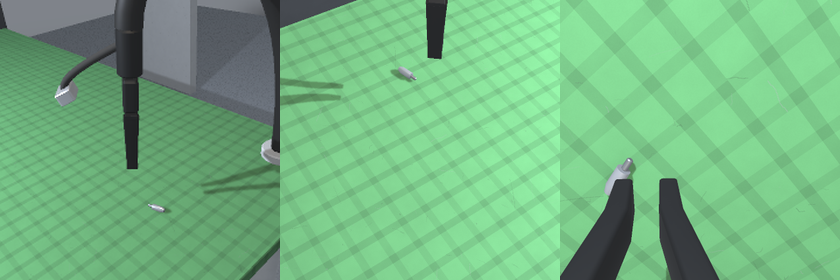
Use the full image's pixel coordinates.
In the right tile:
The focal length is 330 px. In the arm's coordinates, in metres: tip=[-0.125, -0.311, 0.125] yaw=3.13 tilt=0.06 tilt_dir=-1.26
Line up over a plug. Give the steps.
Plug: at (618, 174)
Spot straight below the gripper: (654, 125)
Gap right in the image ≈ -0.030 m
Gap up in the image ≈ -0.036 m
Image right, in the arm's axes = (cos(yaw), sin(yaw)) = (cos(3.13), sin(3.13)) = (-1.000, 0.012)
Image up, in the arm's axes = (-sin(yaw), cos(yaw)) = (-0.012, -1.000)
Move = gap right × image right + gap up × image up = -0.030 × (-1.000, 0.012) + (-0.036) × (-0.012, -1.000) = (0.030, 0.036) m
Target = tip + move = (-0.125, -0.311) + (0.030, 0.036) = (-0.095, -0.275) m
Length of the move = √(0.030² + 0.036²) = 0.047 m
Lined up already (within 0.02 m)? 0.047 ≥ 0.02, so no
